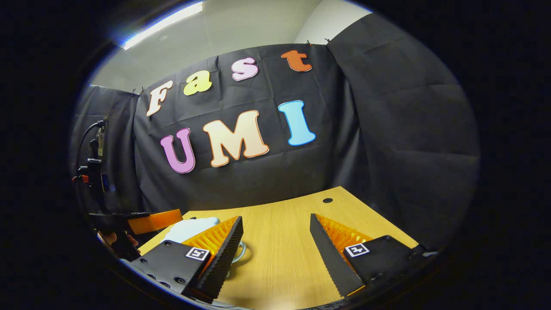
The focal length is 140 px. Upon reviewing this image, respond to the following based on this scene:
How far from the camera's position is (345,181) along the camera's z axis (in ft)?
2.783

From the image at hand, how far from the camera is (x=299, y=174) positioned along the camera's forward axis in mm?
830

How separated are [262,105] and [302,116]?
26.0 centimetres

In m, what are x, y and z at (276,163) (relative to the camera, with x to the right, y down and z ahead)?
(0.002, 0.030, 0.816)

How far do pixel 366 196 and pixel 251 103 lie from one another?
3.745 feet

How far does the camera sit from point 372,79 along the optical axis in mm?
544

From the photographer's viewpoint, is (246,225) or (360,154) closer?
(246,225)

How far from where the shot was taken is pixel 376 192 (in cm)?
79.4

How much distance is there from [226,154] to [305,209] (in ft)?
1.935

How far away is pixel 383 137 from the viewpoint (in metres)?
0.648

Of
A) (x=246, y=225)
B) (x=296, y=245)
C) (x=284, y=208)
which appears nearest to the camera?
(x=296, y=245)

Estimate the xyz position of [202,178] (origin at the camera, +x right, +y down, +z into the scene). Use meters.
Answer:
(-0.482, 0.139, 0.802)

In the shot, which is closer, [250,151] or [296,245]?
[296,245]

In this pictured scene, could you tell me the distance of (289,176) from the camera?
0.830 meters

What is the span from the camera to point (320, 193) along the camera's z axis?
2.683 ft

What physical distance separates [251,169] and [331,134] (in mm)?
557

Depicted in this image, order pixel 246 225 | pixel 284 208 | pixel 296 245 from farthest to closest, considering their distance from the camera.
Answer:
pixel 284 208 → pixel 246 225 → pixel 296 245

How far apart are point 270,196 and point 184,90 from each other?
3.618 ft

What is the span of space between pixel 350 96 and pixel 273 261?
1.134m

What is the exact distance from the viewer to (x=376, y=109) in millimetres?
630

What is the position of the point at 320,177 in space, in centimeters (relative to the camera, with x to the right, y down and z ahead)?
(28.8, 13.3, 84.1)

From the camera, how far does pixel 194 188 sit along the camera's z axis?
2.654ft

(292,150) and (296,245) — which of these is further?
(292,150)
